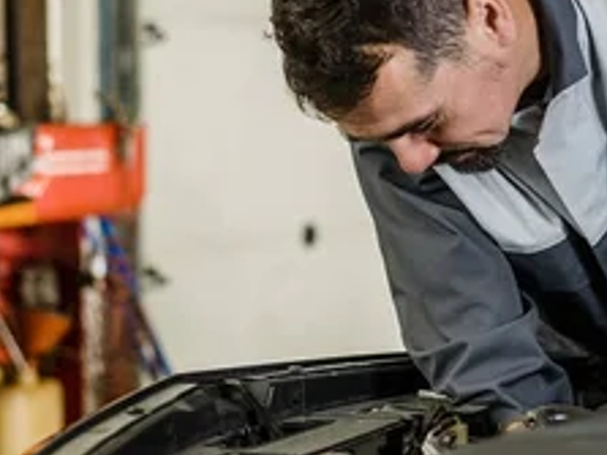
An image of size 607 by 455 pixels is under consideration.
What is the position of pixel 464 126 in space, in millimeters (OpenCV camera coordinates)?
(184, -115, 2021)

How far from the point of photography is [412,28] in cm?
195

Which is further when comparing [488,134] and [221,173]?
[221,173]

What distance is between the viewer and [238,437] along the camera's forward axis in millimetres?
1827

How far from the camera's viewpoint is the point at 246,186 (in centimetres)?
531

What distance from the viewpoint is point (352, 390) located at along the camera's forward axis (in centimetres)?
204

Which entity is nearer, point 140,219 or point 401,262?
point 401,262

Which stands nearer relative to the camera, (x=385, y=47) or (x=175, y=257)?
(x=385, y=47)

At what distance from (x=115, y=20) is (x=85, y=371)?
38.1 inches

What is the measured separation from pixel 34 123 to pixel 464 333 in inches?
85.9

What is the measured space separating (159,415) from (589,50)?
2.26 ft

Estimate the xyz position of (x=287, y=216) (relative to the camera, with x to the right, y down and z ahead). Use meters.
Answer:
(-0.05, -0.03, 5.51)

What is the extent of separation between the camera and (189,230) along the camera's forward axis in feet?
16.6

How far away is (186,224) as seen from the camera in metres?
5.04

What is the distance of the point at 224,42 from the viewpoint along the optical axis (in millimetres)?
5188

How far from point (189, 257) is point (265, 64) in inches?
27.5

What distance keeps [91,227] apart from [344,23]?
270 cm

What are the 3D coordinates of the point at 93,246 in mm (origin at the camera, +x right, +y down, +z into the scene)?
(-540, 49, 4574)

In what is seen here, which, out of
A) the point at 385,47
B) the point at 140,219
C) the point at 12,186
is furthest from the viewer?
the point at 140,219

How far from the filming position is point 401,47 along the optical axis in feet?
6.40

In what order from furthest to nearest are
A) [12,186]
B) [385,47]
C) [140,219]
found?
[140,219]
[12,186]
[385,47]

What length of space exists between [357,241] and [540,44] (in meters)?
3.87

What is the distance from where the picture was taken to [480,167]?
6.98 feet
